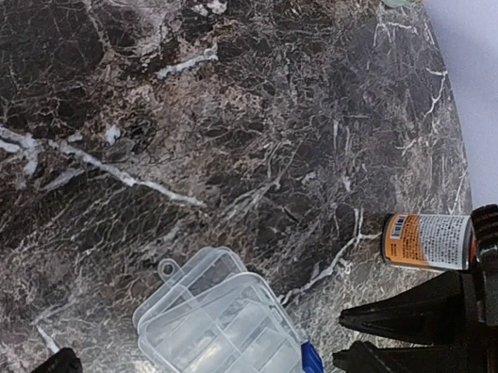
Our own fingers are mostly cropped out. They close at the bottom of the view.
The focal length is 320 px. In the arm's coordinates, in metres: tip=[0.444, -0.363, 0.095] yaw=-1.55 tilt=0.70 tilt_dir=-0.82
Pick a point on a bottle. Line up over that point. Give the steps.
Bottle: pixel (426, 241)
Spot straight below the gripper: (138, 307)
Offset right in the image ≈ 0.227 m
Offset up in the image ≈ 0.016 m
Image right, in the arm's axes = (cos(yaw), sin(yaw)) = (cos(-1.55), sin(-1.55)) = (0.021, -1.000)
Image up, in the arm's axes = (-sin(yaw), cos(yaw)) = (1.000, 0.021)
Move = offset right × image right + offset up × image up = 0.227 × (0.021, -1.000) + 0.016 × (1.000, 0.021) = (0.021, -0.227) m
Target = tip + move = (0.444, -0.363) + (0.021, -0.227) = (0.465, -0.590) m
Distance to move = √(0.021² + (-0.227)²) = 0.228 m
Already lined up (within 0.02 m)? 0.228 ≥ 0.02, so no
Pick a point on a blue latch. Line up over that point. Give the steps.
Blue latch: pixel (313, 368)
Spot straight below the gripper: (138, 307)
Offset right in the image ≈ 0.061 m
Offset up in the image ≈ -0.028 m
Image right, in the arm's axes = (cos(yaw), sin(yaw)) = (cos(-1.55), sin(-1.55)) = (0.021, -1.000)
Image up, in the arm's axes = (-sin(yaw), cos(yaw)) = (1.000, 0.021)
Move = offset right × image right + offset up × image up = 0.061 × (0.021, -1.000) + (-0.028) × (1.000, 0.021) = (-0.027, -0.062) m
Target = tip + move = (0.444, -0.363) + (-0.027, -0.062) = (0.417, -0.425) m
Distance to move = √((-0.027)² + (-0.062)²) = 0.068 m
Already lined up (within 0.02 m)? 0.068 ≥ 0.02, so no
